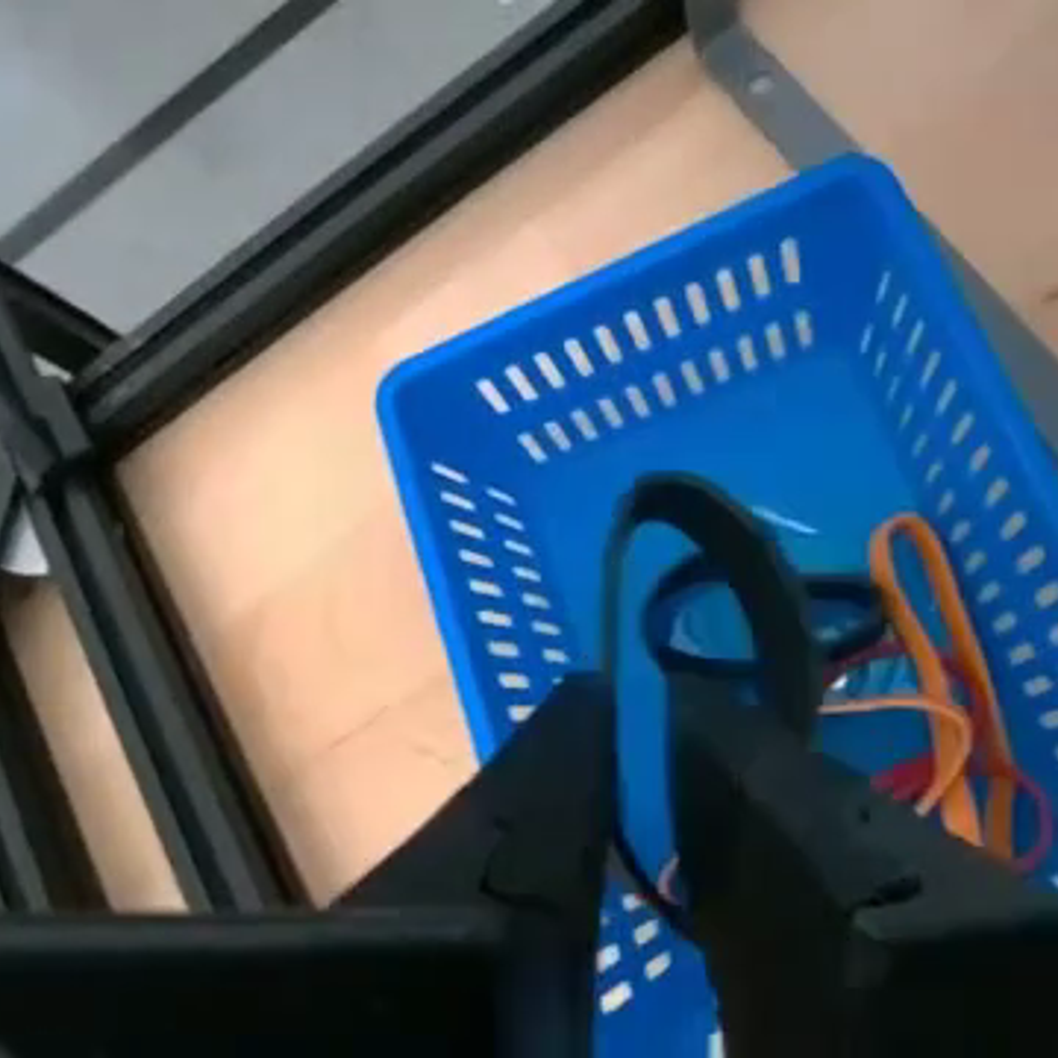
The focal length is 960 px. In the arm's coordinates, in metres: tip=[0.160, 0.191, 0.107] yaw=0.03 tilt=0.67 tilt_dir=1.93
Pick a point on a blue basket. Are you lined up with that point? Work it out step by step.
Blue basket: at (480, 442)
Going straight down, the gripper lands at: (722, 754)
Gap right in the picture ≈ -0.049 m
Gap up in the picture ≈ 0.069 m
Picture right, in the arm's axes = (cos(yaw), sin(yaw)) = (cos(0.03), sin(0.03)) = (1.000, 0.030)
Picture up, in the arm's axes = (-sin(yaw), cos(yaw)) = (-0.030, 1.000)
Move = gap right × picture right + gap up × picture up = -0.049 × (1.000, 0.030) + 0.069 × (-0.030, 1.000) = (-0.051, 0.068) m
Target = tip + move = (0.160, 0.191) + (-0.051, 0.068) = (0.109, 0.259) m
Distance to move = √((-0.051)² + 0.068²) = 0.085 m
Lined up (within 0.02 m)? 0.085 ≥ 0.02, so no
